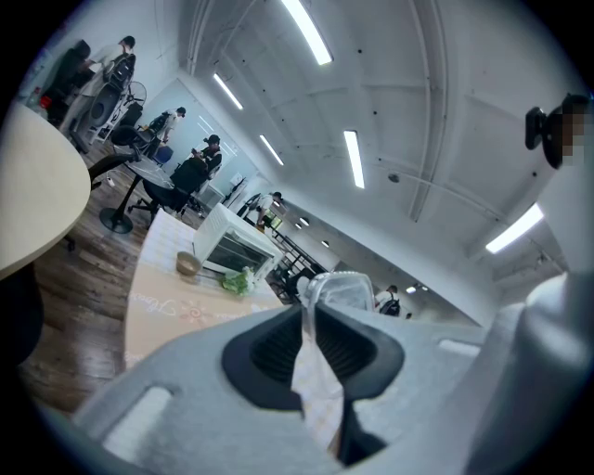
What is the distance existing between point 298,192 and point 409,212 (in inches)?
149.59

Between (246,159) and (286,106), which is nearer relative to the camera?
(286,106)

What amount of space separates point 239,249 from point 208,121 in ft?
16.661

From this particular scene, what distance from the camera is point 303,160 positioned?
5.160 meters

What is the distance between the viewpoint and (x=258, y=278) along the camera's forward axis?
2.720 ft

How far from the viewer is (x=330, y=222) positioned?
13.484 ft

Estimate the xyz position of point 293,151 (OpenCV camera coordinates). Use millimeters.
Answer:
(-312, -3164, 4862)

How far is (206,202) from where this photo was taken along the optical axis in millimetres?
4320

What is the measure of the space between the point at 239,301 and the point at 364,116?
10.832 ft

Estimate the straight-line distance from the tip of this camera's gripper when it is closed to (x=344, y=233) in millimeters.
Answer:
3847

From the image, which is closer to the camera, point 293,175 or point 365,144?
point 365,144

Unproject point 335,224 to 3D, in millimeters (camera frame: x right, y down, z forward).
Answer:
(975, -286, 4002)

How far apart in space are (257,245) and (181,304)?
17.16 inches

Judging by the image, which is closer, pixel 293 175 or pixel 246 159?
pixel 246 159

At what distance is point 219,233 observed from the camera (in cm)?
56.8

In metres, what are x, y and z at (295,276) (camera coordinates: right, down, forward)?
(-0.125, 0.817, 2.700)

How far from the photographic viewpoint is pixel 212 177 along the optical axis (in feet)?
7.509

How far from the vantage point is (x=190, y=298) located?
1.239ft

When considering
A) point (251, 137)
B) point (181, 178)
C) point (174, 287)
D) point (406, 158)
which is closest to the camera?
point (174, 287)

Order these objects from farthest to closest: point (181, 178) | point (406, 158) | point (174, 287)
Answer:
point (406, 158) > point (181, 178) > point (174, 287)

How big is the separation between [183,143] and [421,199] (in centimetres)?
644.4

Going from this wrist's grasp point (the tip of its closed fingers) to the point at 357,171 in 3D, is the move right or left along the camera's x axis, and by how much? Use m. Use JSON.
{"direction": "right", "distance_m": 1.023}

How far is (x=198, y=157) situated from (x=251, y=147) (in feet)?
11.061

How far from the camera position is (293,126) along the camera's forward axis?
3.689 m

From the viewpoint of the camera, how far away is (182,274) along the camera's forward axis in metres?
0.432

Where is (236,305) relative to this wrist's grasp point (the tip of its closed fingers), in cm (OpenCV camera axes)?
(-29.5, 25.8, 43.2)

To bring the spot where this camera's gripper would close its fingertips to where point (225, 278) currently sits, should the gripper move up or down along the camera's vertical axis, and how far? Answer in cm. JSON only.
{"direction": "down", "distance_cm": 15.3}
